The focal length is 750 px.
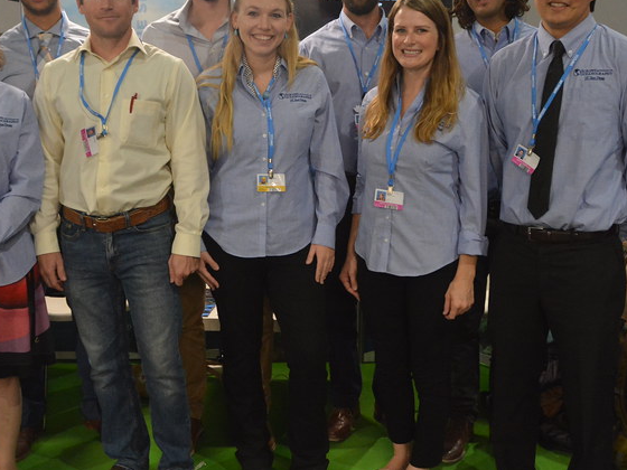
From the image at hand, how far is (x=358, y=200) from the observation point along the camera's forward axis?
2.43 m

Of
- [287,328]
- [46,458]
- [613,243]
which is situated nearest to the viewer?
[613,243]

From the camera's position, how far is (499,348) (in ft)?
7.43

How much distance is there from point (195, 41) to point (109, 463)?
166 centimetres

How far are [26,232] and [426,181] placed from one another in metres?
1.23

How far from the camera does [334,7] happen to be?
442 centimetres

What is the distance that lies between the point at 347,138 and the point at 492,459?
1.35 metres

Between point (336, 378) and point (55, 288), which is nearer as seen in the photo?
point (55, 288)

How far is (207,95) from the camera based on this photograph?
2.42 metres

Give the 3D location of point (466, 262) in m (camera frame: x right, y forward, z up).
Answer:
(0.46, 2.25, -0.08)

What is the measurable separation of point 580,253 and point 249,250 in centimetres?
98

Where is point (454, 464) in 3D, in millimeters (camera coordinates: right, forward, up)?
(528, 2829, -863)

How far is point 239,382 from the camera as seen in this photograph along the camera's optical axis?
252cm

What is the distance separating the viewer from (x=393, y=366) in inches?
95.5

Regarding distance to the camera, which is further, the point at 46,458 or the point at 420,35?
the point at 46,458

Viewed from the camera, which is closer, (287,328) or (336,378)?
(287,328)

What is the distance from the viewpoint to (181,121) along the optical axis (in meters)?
2.28

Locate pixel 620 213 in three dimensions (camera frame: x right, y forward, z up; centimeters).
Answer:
(84, 204, 6)

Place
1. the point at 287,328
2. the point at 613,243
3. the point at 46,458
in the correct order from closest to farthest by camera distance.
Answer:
the point at 613,243
the point at 287,328
the point at 46,458

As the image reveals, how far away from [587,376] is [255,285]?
3.40 feet

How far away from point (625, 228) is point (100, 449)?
6.90ft

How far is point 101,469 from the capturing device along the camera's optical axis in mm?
2810

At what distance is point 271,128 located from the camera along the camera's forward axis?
2324 millimetres
